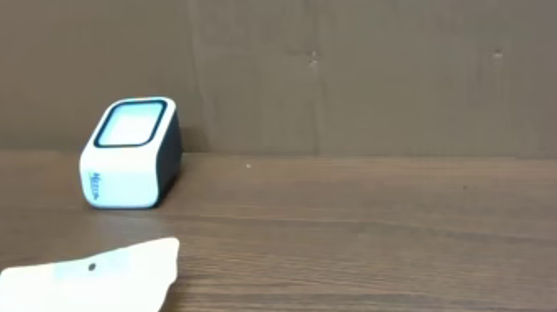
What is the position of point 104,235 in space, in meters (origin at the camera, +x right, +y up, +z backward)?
(-0.176, -0.080, -0.524)

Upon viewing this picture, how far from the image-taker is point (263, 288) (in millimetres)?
420

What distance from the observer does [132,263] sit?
0.42 m

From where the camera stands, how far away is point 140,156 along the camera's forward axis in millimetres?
550

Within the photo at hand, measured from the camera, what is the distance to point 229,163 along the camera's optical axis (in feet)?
2.16

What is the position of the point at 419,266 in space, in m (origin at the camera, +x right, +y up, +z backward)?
(0.111, -0.088, -0.427)

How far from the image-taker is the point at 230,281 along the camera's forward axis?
433 millimetres

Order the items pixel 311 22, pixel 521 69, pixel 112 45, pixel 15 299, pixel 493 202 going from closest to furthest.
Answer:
pixel 15 299, pixel 493 202, pixel 521 69, pixel 311 22, pixel 112 45

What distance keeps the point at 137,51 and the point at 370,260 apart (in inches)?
16.42

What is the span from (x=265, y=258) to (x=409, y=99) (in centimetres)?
26.1

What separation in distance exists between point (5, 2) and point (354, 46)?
48.7cm

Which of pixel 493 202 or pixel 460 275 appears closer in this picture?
pixel 460 275

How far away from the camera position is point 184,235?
0.51 meters

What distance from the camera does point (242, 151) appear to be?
2.265 feet

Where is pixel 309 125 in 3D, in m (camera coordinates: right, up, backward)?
(0.037, 0.036, -0.650)

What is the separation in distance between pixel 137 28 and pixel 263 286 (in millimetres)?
400

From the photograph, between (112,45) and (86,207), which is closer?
(86,207)

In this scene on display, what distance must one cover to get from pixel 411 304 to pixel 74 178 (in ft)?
1.52

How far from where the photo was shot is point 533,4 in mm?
531

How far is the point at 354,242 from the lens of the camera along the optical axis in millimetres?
468

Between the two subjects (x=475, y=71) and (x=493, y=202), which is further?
(x=475, y=71)

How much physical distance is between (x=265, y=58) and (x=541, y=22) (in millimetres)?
288

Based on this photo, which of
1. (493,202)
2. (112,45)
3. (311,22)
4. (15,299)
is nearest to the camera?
(15,299)
